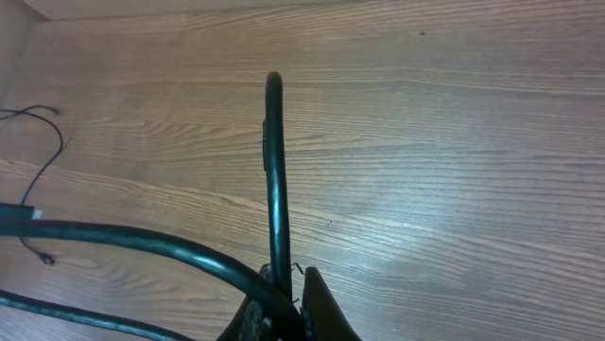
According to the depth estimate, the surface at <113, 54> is 699 mm from the camera.
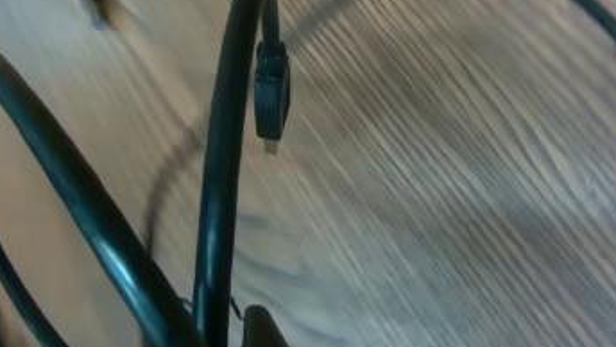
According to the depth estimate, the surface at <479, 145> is 226 mm from the camera.
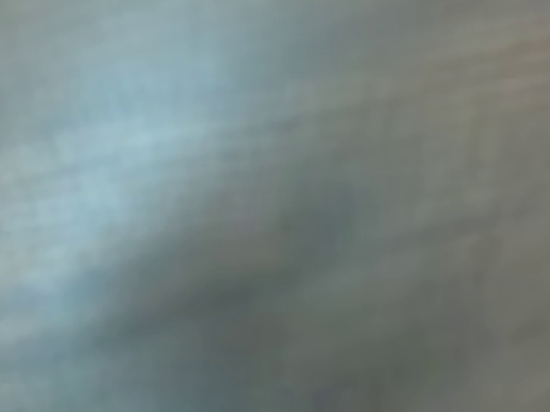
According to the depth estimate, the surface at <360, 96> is 335 mm from the camera.
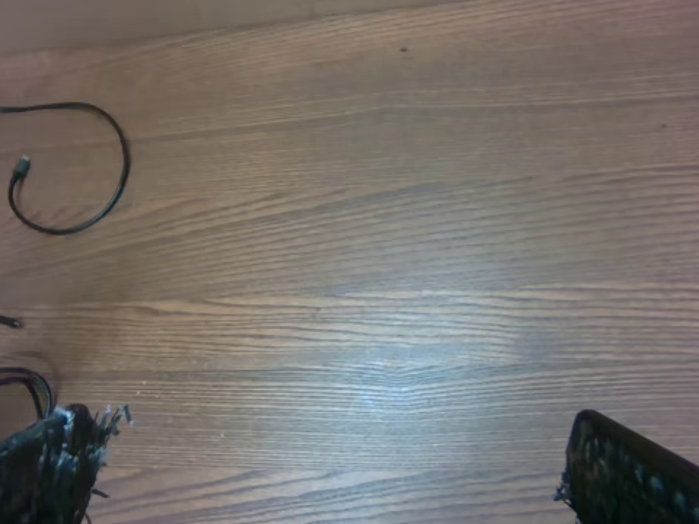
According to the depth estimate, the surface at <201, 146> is 561 mm from the camera.
